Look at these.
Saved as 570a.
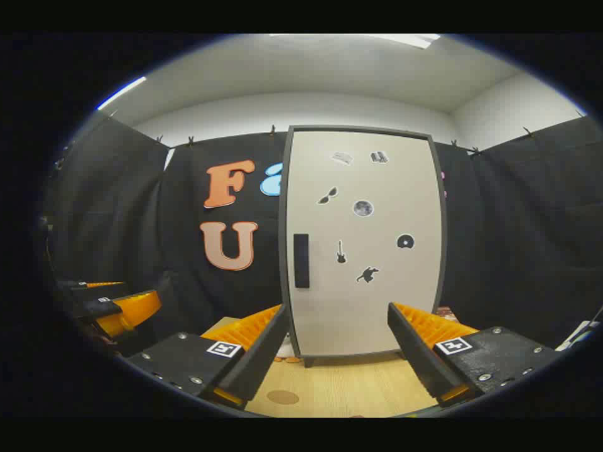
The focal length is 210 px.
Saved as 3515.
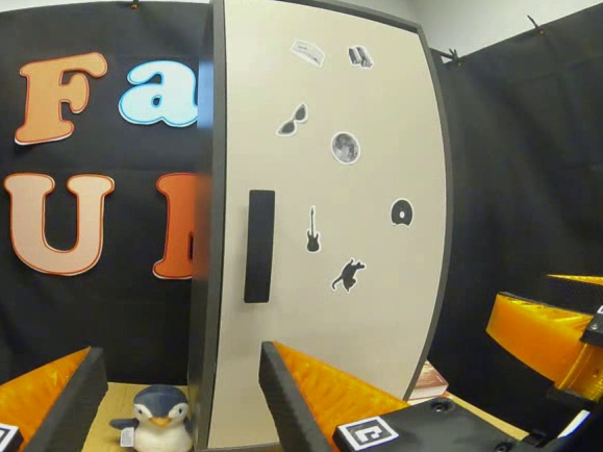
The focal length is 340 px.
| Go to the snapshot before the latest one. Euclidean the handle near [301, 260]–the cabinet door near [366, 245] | 149 mm |
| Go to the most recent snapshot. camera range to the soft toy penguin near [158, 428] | 473 mm |
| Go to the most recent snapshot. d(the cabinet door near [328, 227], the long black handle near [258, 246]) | 110 mm |
